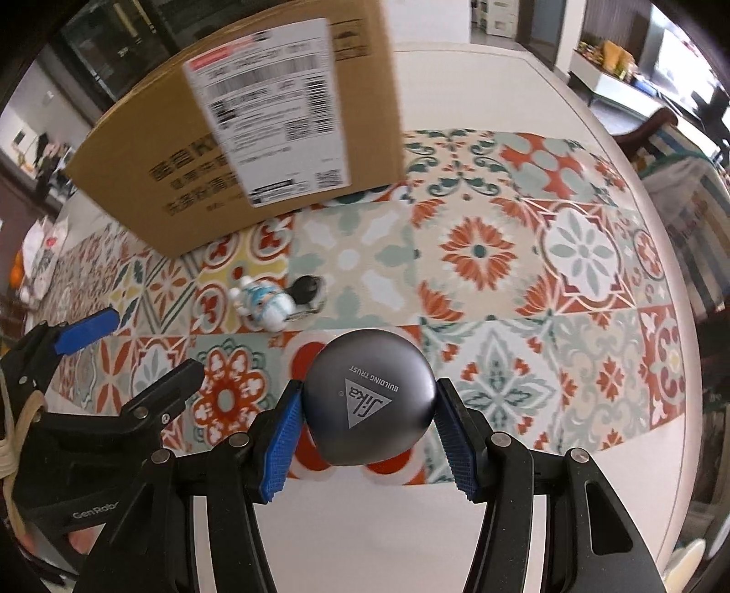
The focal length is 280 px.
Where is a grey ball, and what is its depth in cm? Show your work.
Position in the image: (368, 396)
Opposite edges: (305, 420), (431, 371)
Span in pixels = √((431 − 305)² + (420 − 371)²) = 135 px
True span ≈ 5.2 cm
Depth = focal length × true span / span in pixels = 280 × 5.2 / 135 = 10.8 cm
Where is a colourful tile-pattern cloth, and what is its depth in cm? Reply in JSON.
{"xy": [515, 260], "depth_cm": 17.5}
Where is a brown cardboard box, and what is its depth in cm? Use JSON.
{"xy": [168, 217], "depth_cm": 16.9}
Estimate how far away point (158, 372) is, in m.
0.20
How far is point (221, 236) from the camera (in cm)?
21.3
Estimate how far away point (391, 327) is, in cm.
17.6
